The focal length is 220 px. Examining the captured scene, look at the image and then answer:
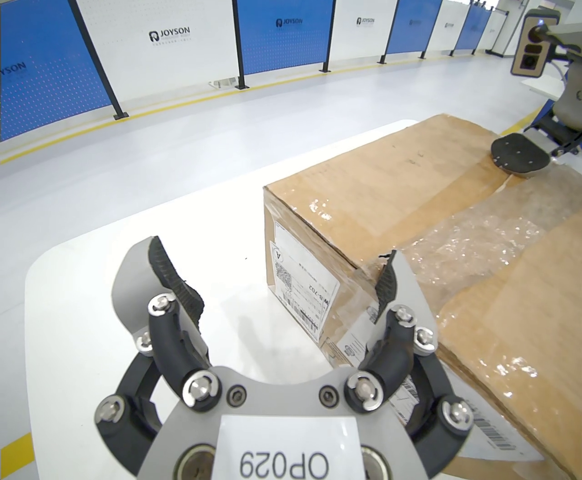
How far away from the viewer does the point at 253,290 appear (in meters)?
0.296

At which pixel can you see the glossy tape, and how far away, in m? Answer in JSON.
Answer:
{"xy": [477, 236], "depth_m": 0.154}

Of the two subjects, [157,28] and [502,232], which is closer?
[502,232]

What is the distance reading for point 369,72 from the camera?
315.6cm

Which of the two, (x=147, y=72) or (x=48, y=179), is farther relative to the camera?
(x=147, y=72)

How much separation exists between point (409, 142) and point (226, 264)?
27.6 centimetres

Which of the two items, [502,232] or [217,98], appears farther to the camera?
[217,98]

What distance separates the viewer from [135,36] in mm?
1791

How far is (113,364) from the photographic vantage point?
0.775ft

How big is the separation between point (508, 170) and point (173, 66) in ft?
9.616

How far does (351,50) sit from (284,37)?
1.225m

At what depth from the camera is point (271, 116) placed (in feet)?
7.087

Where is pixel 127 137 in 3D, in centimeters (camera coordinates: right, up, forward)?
(-140.2, 96.9, 188.5)

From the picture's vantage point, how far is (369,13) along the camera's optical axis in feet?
9.146

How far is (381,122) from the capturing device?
2.131m

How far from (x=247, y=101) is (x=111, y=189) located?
1737 millimetres

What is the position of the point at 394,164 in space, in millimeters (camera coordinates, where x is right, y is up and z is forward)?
(106, 76, 202)

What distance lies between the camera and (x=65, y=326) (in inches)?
10.20
